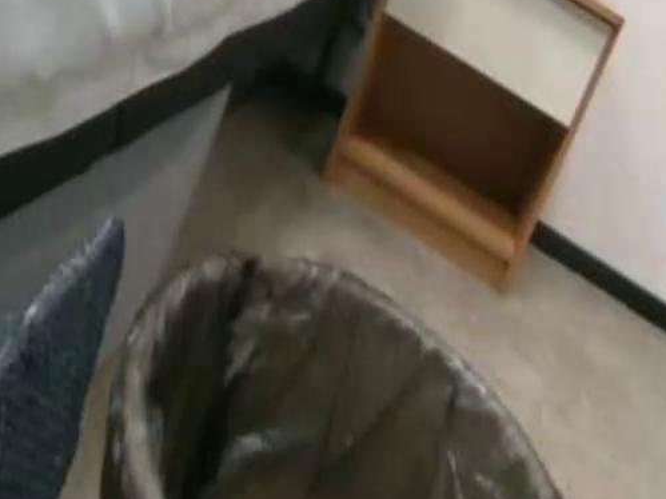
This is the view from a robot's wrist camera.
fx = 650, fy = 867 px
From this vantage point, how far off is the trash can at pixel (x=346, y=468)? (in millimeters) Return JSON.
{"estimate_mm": 467}
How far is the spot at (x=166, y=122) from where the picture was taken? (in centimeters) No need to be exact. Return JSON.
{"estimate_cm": 68}
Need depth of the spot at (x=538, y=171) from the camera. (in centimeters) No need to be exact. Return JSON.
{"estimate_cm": 125}
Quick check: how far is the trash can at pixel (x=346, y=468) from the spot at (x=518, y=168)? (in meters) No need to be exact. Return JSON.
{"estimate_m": 0.96}
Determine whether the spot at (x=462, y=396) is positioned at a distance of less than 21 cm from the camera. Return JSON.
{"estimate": false}
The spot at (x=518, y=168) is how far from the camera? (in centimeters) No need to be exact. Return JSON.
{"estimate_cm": 132}
